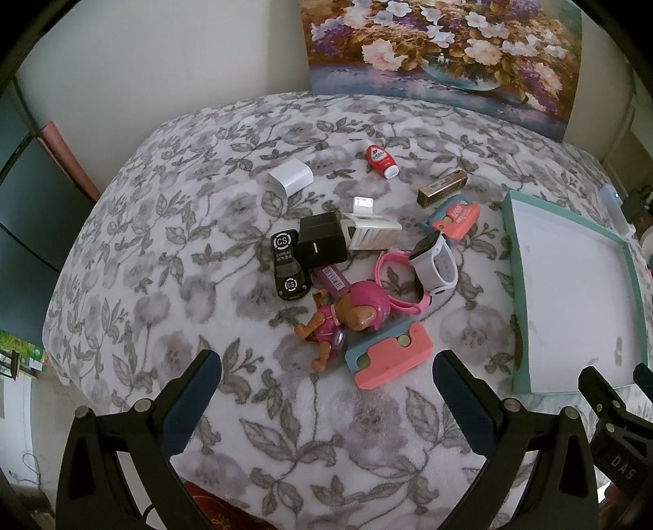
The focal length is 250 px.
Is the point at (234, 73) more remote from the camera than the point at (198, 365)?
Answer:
yes
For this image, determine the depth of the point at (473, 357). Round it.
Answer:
19 centimetres
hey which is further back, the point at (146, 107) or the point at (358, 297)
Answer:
the point at (146, 107)
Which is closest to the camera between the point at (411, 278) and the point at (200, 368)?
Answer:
the point at (200, 368)
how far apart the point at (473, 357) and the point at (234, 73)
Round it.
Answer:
75 centimetres
